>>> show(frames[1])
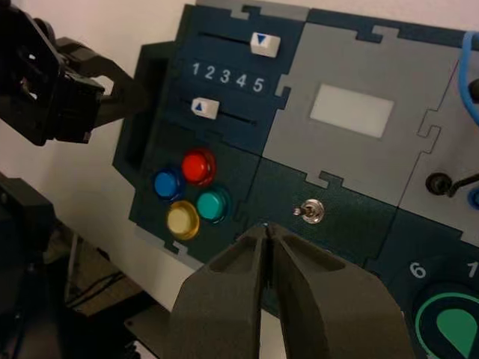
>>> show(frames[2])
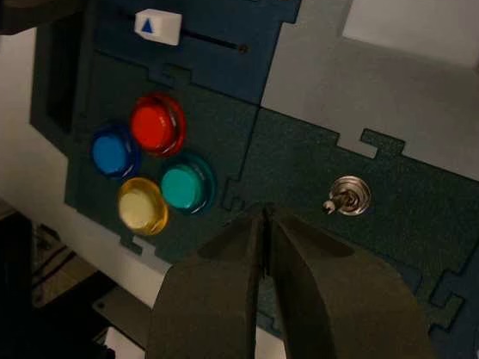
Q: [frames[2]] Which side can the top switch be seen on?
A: left
